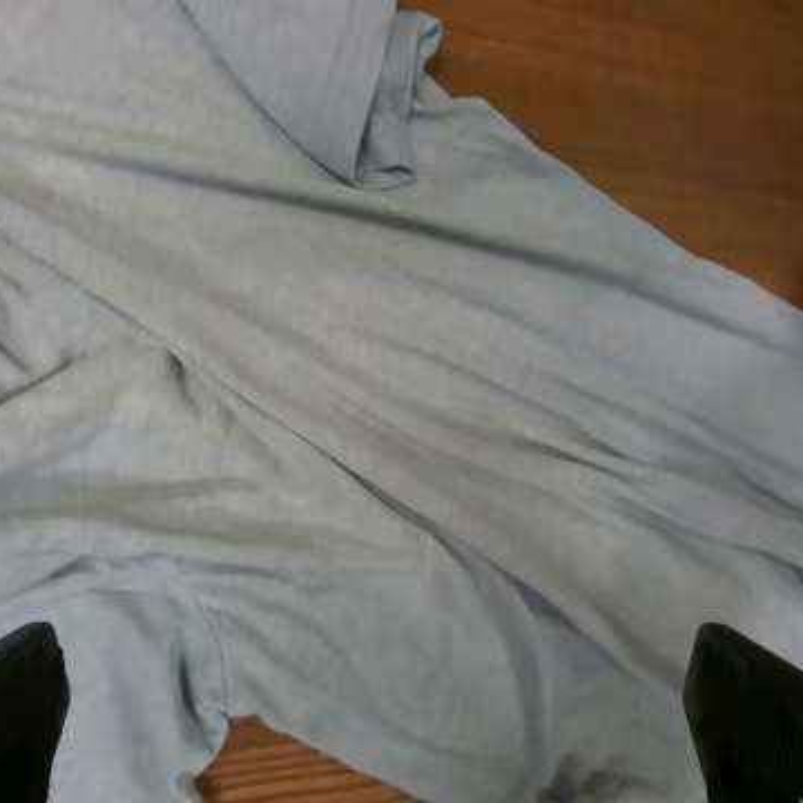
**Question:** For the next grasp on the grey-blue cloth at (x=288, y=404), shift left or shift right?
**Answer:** left

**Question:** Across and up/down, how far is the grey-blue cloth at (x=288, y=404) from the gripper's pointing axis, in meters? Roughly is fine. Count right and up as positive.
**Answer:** -0.04, -0.07

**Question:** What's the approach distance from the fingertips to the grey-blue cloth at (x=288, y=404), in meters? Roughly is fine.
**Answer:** 0.22

